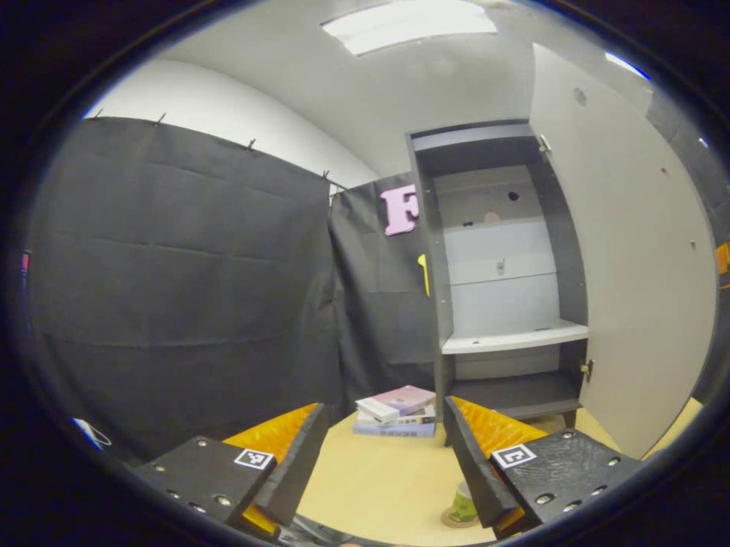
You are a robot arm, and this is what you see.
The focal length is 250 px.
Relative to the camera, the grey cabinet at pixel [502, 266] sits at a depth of 72.5 cm.
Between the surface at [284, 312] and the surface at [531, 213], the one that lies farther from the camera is the surface at [284, 312].
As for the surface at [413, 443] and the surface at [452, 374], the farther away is the surface at [452, 374].
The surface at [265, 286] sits 105.8 cm from the camera.
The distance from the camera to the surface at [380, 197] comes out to 147.1 cm.
